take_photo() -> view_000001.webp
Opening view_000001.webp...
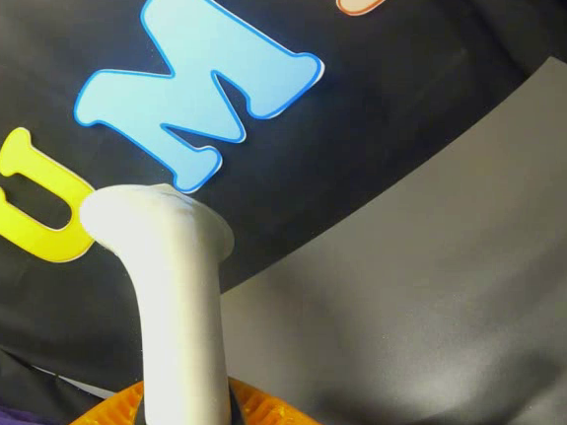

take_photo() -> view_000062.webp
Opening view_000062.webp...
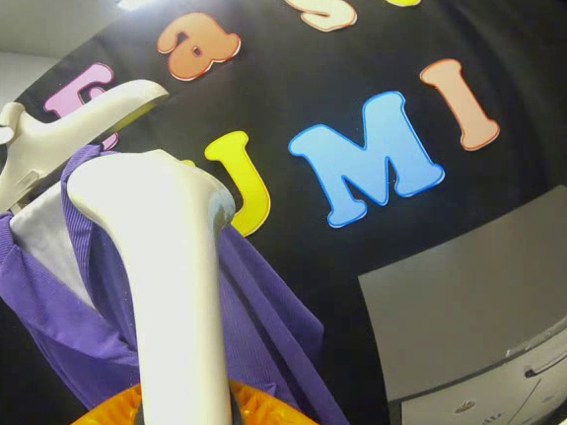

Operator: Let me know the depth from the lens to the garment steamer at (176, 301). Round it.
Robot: 0.10 m
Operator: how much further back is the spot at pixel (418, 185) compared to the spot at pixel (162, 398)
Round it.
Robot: 0.80 m
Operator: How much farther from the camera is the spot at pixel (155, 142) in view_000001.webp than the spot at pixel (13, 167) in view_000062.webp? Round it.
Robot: 0.24 m
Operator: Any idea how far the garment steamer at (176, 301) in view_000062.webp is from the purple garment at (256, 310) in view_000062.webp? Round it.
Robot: 0.24 m
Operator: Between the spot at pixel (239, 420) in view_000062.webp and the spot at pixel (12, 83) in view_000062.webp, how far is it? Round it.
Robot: 3.03 m
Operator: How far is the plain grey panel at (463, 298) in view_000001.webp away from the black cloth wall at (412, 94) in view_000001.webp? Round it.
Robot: 0.51 m
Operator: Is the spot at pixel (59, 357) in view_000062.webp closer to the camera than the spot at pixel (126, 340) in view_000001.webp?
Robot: yes
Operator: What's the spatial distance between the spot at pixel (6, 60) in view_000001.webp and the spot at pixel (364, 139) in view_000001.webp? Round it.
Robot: 0.72 m
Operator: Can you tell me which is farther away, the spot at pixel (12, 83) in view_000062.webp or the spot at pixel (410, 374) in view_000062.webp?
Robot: the spot at pixel (12, 83) in view_000062.webp
